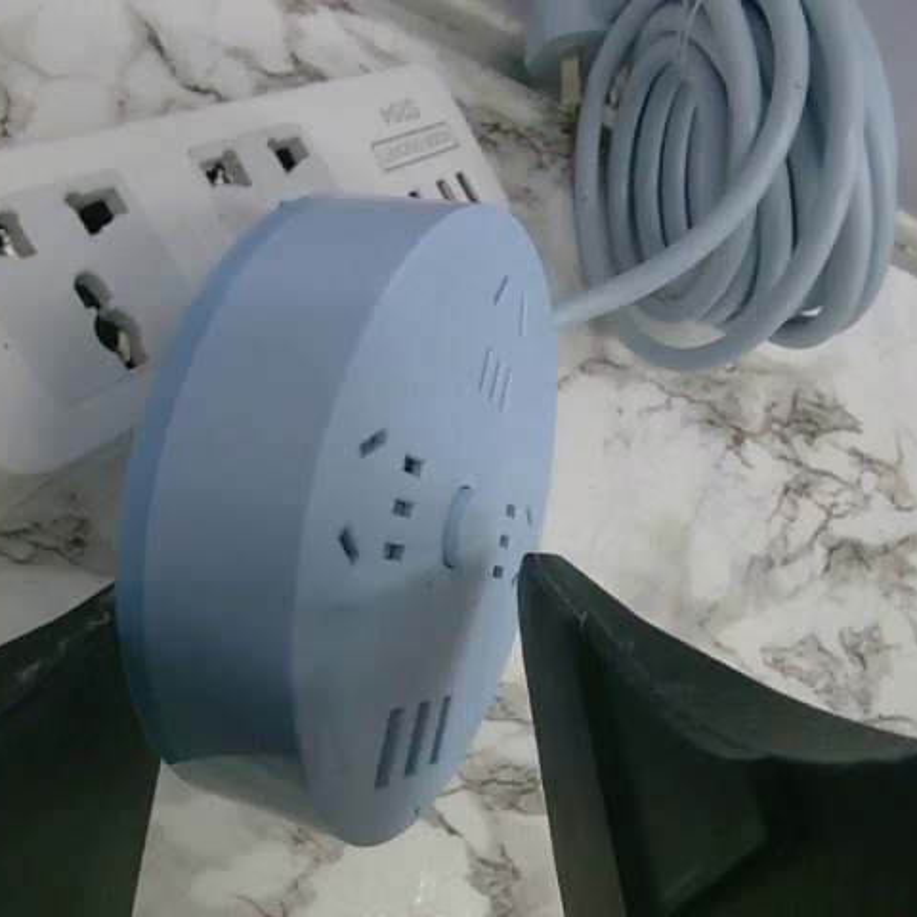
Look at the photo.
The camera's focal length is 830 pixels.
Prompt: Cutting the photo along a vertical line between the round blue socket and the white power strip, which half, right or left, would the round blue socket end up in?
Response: right

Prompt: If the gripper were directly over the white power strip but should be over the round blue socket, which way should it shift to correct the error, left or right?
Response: right

